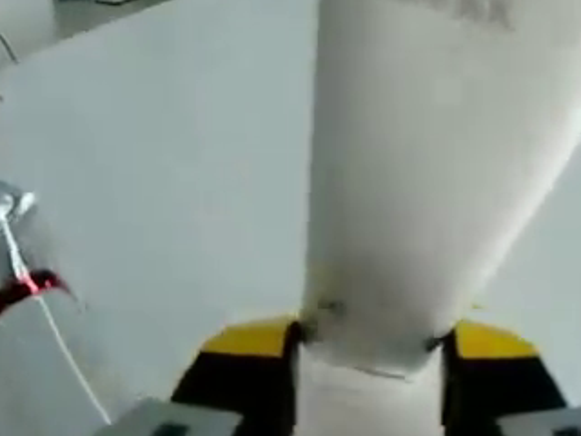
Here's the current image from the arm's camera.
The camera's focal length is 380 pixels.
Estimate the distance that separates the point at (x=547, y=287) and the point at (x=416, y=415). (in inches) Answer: Straight line: 4 inches.
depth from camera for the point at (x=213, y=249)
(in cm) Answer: It's 18 centimetres away.
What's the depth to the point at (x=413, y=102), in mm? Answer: Its depth is about 45 millimetres.
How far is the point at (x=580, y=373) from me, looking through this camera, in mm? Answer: It's about 132 millimetres away.
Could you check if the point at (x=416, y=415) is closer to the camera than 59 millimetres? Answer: No.
